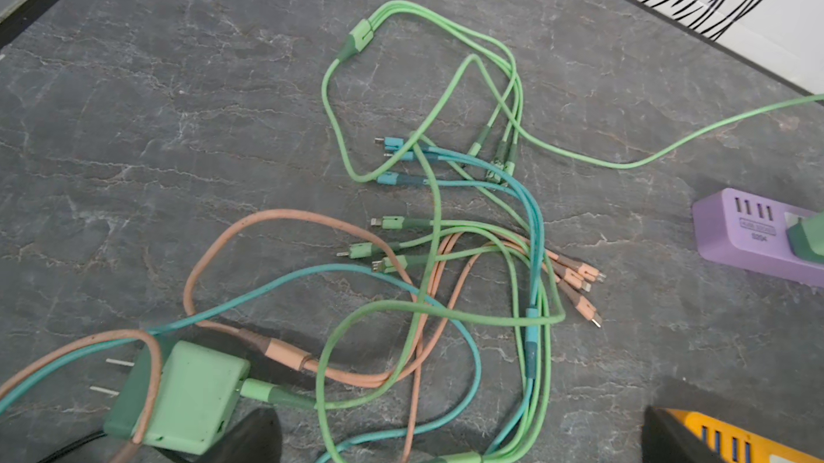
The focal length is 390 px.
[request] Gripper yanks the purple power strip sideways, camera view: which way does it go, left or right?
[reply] Left.
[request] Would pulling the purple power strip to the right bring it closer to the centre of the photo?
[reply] No.
